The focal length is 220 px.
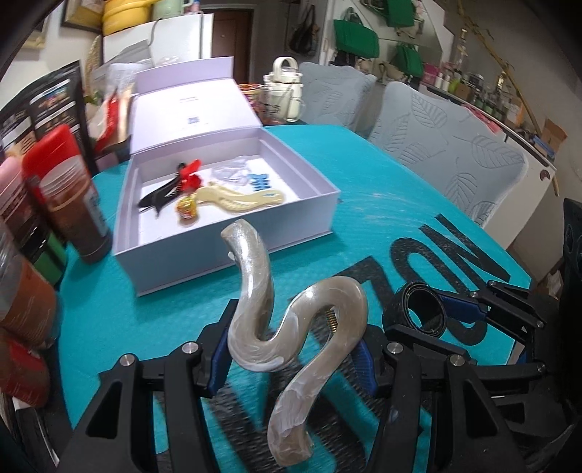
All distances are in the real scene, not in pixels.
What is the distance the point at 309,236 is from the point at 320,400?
164mm

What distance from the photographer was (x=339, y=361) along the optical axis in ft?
0.268

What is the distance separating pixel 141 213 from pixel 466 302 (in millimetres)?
355

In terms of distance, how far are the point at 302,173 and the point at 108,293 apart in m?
0.267

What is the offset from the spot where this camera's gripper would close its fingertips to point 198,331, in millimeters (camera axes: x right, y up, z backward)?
(-75, -36, -35)

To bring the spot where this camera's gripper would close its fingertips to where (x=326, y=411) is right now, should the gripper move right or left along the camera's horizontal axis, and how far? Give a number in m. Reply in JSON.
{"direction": "right", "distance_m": 0.028}

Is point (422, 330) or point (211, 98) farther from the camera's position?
point (211, 98)

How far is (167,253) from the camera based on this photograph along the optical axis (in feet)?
0.540

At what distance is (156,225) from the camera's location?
23.7 centimetres

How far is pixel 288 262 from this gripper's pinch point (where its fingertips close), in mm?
94

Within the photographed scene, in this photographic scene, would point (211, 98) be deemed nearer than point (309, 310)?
No

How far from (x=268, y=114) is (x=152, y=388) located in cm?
56.4

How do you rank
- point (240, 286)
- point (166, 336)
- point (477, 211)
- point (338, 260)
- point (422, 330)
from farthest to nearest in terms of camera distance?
1. point (477, 211)
2. point (338, 260)
3. point (240, 286)
4. point (166, 336)
5. point (422, 330)

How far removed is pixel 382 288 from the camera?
0.211 metres

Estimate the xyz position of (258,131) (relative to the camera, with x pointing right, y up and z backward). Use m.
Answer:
(-0.054, 0.196, -0.342)

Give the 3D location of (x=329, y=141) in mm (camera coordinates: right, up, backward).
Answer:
(87, 226, -440)

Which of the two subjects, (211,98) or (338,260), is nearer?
(338,260)

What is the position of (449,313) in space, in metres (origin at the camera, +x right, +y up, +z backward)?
(0.113, -0.047, -0.124)

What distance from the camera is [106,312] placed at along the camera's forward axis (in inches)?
6.20

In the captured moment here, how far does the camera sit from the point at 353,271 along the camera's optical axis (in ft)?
0.730

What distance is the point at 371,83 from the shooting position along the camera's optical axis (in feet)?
1.854

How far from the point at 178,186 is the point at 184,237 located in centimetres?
15.0

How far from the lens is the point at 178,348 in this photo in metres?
0.073

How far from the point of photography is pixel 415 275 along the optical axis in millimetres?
227

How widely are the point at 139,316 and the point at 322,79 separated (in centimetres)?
100.5

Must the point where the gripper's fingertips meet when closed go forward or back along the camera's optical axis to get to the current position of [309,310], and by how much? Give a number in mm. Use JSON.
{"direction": "back", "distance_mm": 39}

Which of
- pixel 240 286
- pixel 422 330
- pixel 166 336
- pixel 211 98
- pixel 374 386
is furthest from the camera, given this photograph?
pixel 211 98
